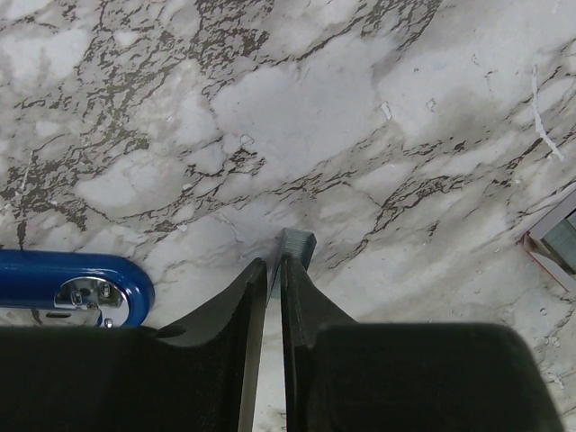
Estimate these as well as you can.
what is distance of pixel (379, 26) to the camera
Use inches. Answer: 4.6 in, roughly.
what is distance of pixel (308, 218) to the camera
Use inches. Answer: 5.7 in, roughly.
what is distance of pixel (505, 175) to the camera
Use inches. Answer: 5.7 in, roughly.
what is distance of pixel (544, 248) to the camera
Use inches. Answer: 6.0 in, roughly.
what is distance of pixel (401, 261) to the camera
Use inches. Answer: 6.2 in, roughly.
what is distance of pixel (143, 38) to the camera
Use inches. Answer: 4.4 in, roughly.
Give the depth of pixel (413, 64) relative to the camera. Use inches. Answer: That's 4.8 in.
